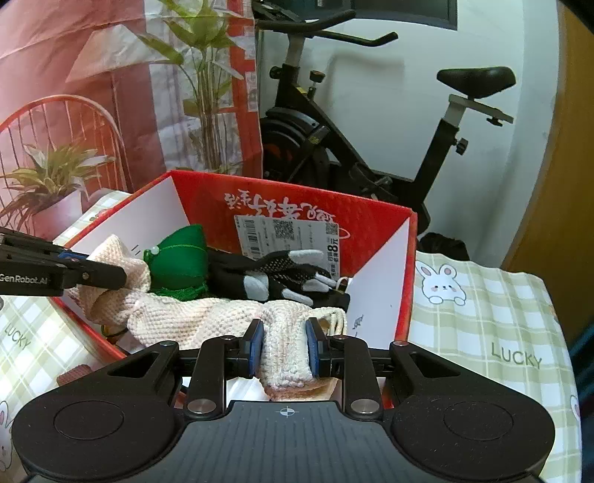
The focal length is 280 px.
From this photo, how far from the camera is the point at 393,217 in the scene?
254mm

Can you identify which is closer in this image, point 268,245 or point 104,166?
point 268,245

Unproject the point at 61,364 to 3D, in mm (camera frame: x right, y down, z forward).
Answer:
(-280, 131, 244)

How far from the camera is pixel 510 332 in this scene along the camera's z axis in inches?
10.48

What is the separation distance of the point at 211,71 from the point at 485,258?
113.1 cm

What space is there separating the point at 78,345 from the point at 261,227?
28.3 centimetres

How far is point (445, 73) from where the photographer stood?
1.817 feet

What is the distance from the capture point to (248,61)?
751mm

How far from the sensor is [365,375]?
0.228ft

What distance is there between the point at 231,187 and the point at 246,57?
2.363 feet

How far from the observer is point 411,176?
1056 mm

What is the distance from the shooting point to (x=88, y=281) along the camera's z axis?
0.532 feet

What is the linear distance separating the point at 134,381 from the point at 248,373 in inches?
1.52

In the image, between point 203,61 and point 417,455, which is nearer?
point 417,455

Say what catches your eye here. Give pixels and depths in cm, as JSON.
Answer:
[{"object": "potted plant", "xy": [52, 186], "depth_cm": 45.7}, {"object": "box", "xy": [371, 223], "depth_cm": 26.7}, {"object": "patterned curtain", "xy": [93, 74], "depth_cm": 41.5}]

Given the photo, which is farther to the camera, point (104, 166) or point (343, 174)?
point (343, 174)

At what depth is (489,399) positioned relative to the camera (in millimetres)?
48

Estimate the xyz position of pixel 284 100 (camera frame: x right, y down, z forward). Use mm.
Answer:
(-1, -598, 924)
